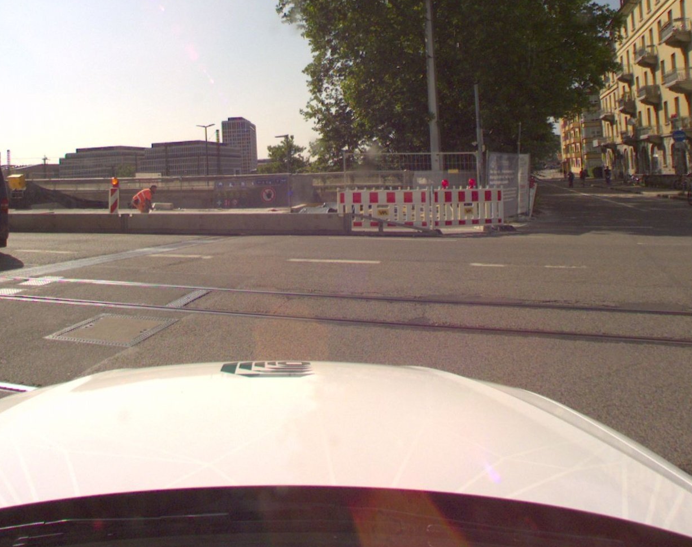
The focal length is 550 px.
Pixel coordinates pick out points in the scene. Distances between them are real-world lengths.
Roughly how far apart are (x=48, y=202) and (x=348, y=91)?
1547 cm

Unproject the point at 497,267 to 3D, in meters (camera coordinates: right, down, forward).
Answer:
(2.09, -0.15, 8.51)

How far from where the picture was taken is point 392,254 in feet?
32.1

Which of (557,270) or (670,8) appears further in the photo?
(670,8)

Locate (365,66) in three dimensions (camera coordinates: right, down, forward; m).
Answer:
(0.77, -8.35, 21.83)

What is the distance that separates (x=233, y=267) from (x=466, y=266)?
3.46 meters

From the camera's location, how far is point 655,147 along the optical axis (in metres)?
55.6

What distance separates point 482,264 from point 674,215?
12866 millimetres

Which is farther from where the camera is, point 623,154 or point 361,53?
point 623,154

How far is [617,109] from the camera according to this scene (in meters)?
71.2

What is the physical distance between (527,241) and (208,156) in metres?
40.9

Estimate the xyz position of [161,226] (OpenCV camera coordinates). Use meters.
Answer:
(-4.92, -1.15, 13.97)

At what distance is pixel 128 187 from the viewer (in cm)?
2420

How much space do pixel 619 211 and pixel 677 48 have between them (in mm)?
32654

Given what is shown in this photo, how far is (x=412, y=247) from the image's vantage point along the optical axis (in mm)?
10760

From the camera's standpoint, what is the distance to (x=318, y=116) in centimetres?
2755

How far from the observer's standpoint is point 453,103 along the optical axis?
23.2 metres

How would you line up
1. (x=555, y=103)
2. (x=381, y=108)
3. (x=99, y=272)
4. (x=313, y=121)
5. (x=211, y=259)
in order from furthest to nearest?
(x=313, y=121) > (x=381, y=108) > (x=555, y=103) > (x=211, y=259) > (x=99, y=272)

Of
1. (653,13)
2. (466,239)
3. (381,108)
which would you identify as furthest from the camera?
(653,13)

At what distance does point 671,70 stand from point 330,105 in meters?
34.5

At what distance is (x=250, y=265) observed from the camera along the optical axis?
875 centimetres

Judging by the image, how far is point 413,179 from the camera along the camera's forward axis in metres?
22.4

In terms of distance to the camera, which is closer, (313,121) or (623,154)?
(313,121)
